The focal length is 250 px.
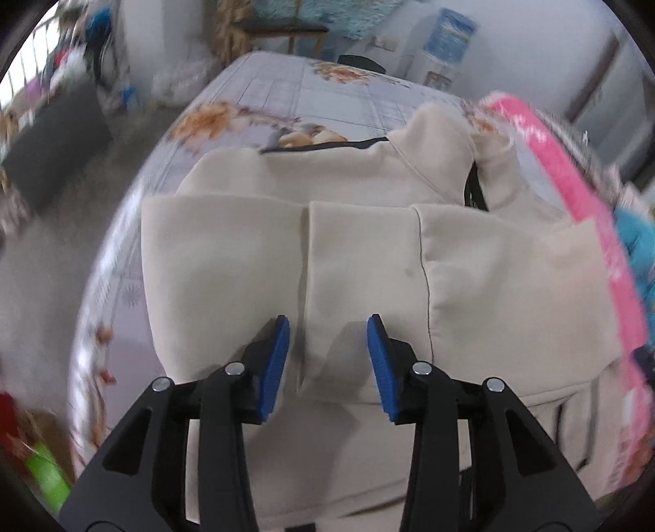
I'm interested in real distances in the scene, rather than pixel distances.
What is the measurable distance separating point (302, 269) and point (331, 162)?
3.57 inches

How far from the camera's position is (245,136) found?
19.5cm

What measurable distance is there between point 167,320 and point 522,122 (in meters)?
0.728

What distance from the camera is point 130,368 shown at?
0.097 metres

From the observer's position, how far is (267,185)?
149 mm

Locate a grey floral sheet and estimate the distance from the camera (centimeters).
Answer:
[310, 82], 27.8 centimeters

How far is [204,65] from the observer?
34.47 inches

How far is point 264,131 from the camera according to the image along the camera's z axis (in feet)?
0.670

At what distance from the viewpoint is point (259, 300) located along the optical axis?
113 millimetres

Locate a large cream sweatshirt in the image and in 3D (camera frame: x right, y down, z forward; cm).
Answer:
(368, 254), at (2.2, -0.4, 13.8)

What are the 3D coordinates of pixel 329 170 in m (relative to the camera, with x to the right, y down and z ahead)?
(0.000, -0.066, 0.175)

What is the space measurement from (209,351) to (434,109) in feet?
0.774

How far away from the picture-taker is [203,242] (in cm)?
11.6

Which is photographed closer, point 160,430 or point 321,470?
point 160,430

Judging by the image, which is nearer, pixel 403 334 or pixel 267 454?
pixel 267 454

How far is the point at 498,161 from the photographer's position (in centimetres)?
19.5

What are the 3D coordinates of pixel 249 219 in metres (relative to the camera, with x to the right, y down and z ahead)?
(-0.042, -0.022, 0.129)

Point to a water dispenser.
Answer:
[446, 44]

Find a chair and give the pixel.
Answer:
(278, 32)

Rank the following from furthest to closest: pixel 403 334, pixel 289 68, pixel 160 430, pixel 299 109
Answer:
pixel 289 68, pixel 299 109, pixel 403 334, pixel 160 430

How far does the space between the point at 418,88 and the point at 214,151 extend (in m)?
0.406
